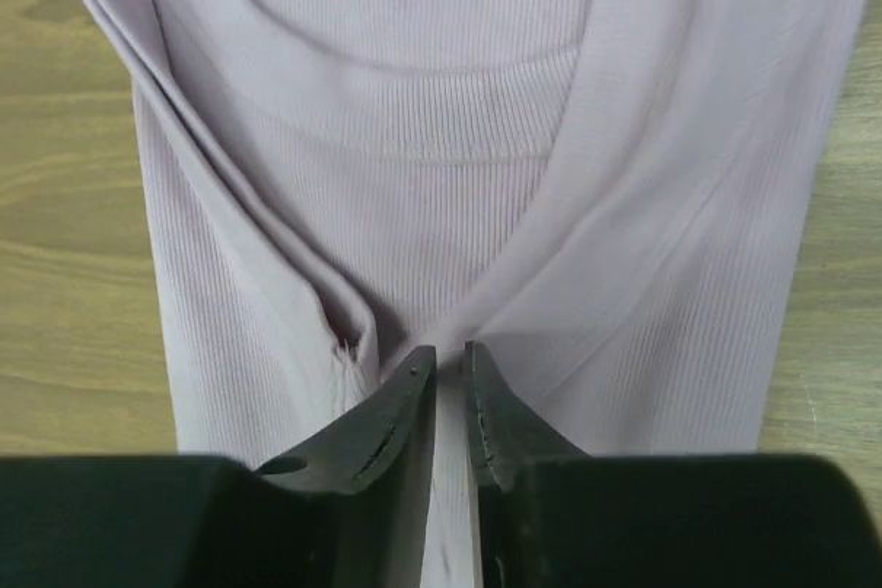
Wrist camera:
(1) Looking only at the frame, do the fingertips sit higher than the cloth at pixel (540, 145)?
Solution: no
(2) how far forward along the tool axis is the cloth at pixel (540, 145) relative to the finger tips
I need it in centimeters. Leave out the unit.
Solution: 4.6
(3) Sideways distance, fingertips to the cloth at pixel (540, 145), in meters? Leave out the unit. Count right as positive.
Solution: 0.024
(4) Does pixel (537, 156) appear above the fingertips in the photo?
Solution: yes
